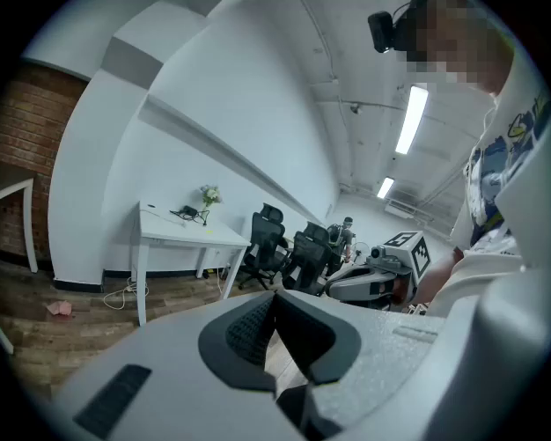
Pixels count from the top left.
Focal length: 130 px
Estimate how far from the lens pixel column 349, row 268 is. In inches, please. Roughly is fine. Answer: 9 in.
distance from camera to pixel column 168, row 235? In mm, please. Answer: 583 mm.
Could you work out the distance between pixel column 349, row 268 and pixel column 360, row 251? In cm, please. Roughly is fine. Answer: 477 cm.
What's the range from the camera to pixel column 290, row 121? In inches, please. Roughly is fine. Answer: 63 in.
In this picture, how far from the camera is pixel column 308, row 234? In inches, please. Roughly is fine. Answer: 57 in.
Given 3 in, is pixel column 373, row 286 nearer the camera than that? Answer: No.
